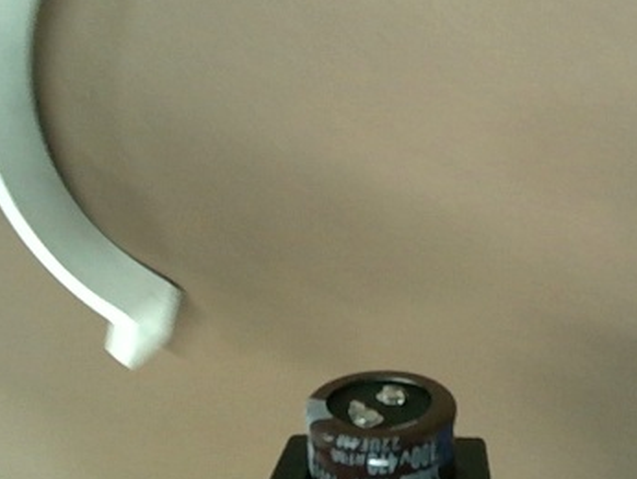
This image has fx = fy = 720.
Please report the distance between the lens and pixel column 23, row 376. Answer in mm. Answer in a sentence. The estimated depth of pixel column 23, row 376 from the camera is 329 mm.
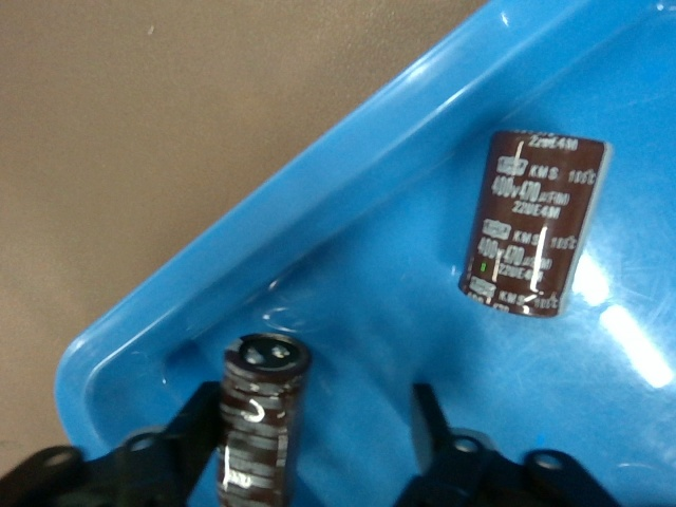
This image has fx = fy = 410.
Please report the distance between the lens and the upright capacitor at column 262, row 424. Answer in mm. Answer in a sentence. The estimated depth of the upright capacitor at column 262, row 424 from the camera is 131 mm.
